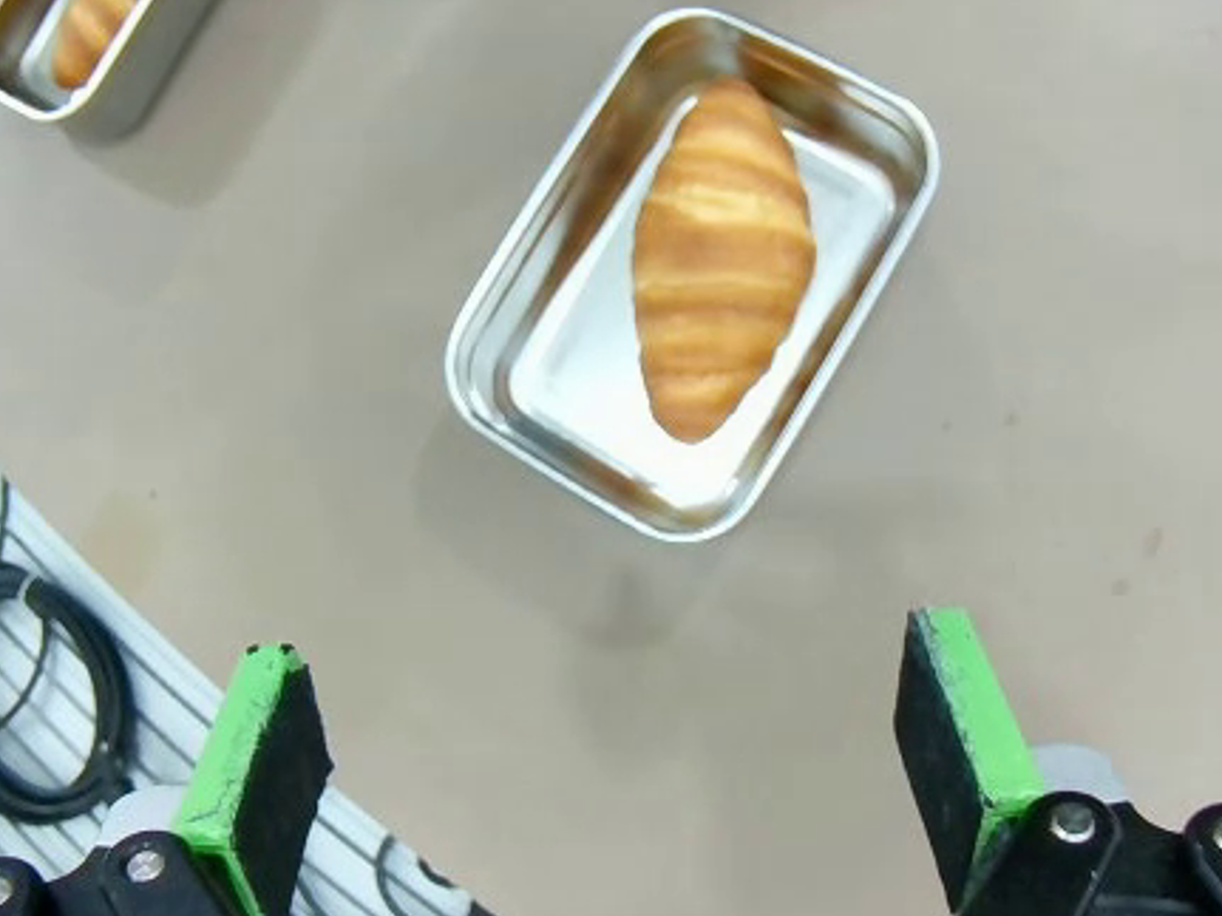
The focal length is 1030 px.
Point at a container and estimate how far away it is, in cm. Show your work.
Position in the image: (542, 355)
Endpoints: (540, 179), (841, 356)
Span in the image = sqrt((841 - 540)**2 + (356 - 179)**2) = 349 px
True span ~ 13.9 cm
Depth = focal length * true span / span in the image = 1030 * 13.9 / 349 = 41.0 cm
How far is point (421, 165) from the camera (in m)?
0.451
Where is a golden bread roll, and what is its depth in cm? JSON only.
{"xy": [724, 250], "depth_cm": 37.2}
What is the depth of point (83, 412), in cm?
47.5
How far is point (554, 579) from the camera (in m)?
0.422
